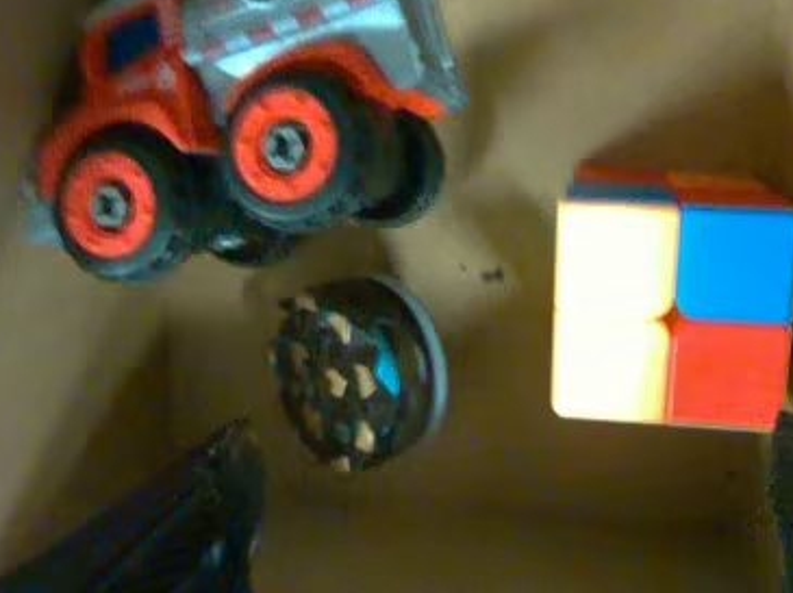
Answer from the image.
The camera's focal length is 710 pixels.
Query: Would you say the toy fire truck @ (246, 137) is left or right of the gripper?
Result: left
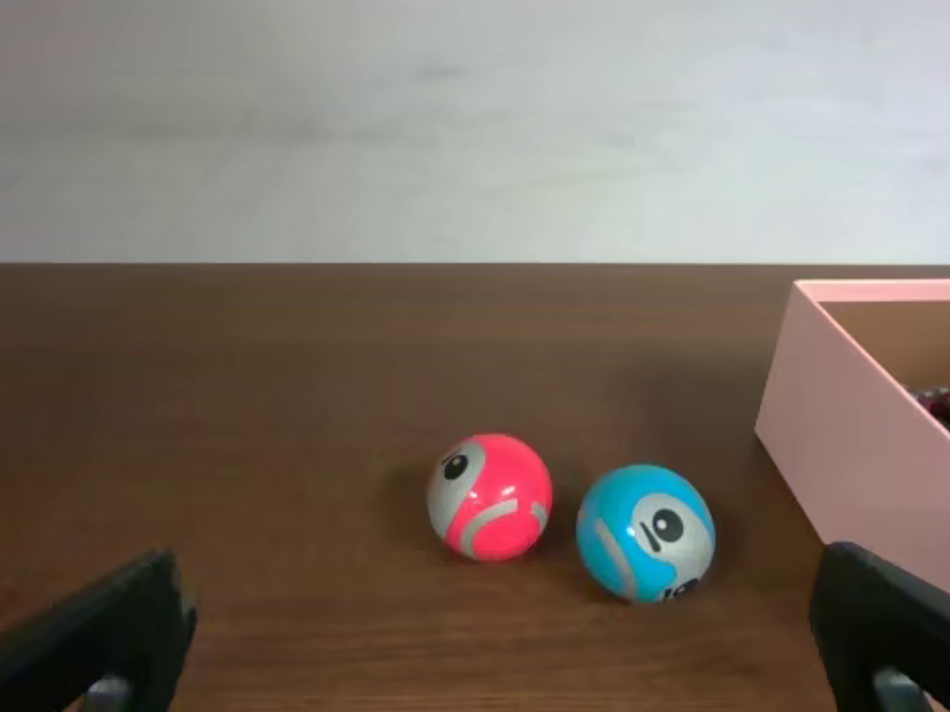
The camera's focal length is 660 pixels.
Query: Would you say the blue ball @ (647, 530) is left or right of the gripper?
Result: right
